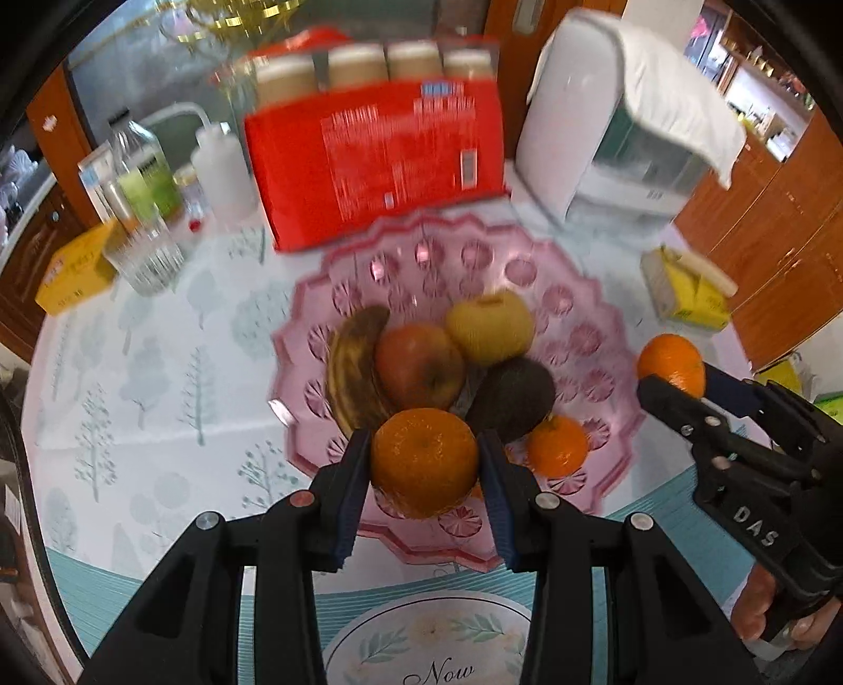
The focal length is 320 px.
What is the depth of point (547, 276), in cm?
27.4
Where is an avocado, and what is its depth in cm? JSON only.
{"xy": [514, 398], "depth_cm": 21.8}
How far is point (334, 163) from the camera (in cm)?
25.0
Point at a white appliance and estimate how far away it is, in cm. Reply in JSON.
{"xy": [606, 131], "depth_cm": 22.7}
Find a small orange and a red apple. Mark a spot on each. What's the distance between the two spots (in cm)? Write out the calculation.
Small orange: at (557, 445), depth: about 19.5 cm
Red apple: at (419, 365), depth: about 21.0 cm
Gap in the image plane: about 10.5 cm
Depth gap = 21.0 - 19.5 = 1.5 cm
Straight-line distance = sqrt(gap in the image plane^2 + depth gap^2) = sqrt(10.5^2 + 1.5^2) = 10.6 cm
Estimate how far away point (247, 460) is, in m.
0.229
